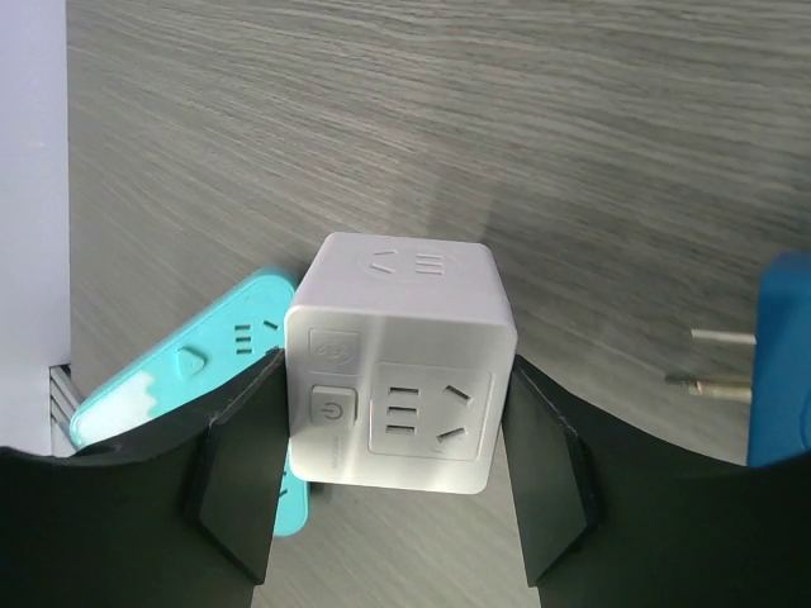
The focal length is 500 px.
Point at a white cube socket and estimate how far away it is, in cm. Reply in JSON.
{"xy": [401, 328], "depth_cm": 12.3}
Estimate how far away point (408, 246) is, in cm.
16.2
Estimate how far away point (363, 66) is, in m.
0.230
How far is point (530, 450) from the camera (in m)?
0.113
